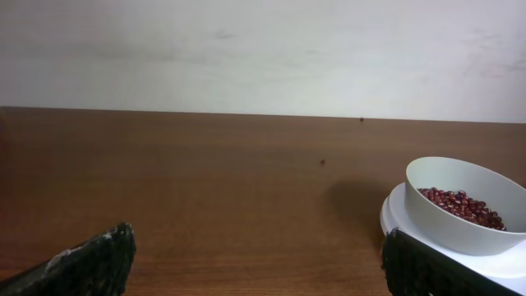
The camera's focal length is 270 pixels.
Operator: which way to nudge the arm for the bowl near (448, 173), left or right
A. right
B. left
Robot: A
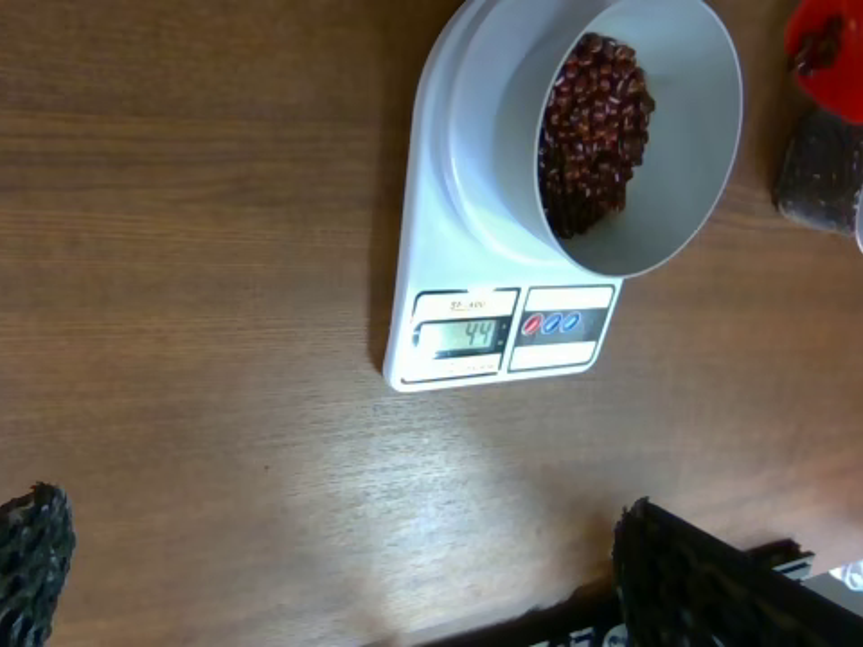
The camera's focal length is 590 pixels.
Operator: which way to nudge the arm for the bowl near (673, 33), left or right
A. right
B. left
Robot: A
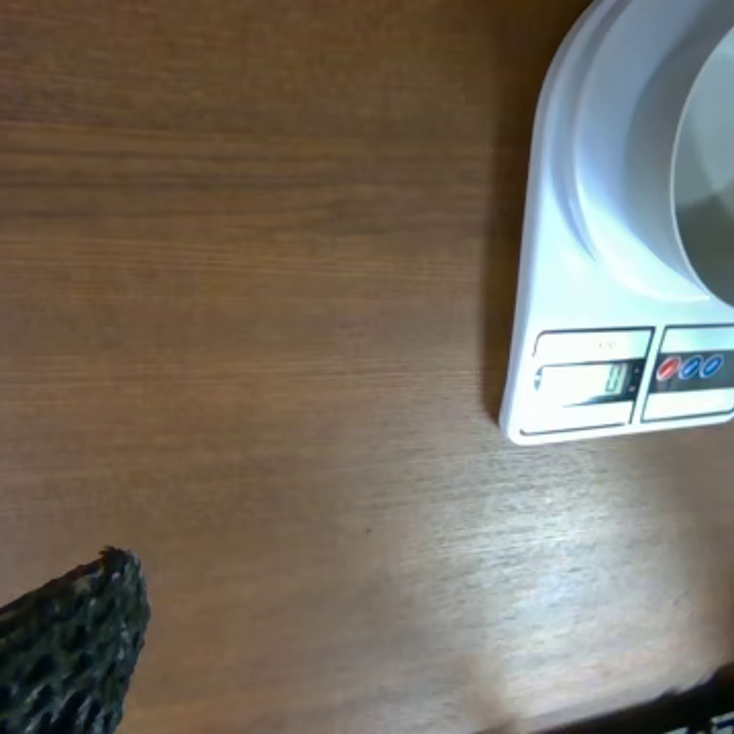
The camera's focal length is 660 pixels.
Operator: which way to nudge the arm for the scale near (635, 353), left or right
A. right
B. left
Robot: A
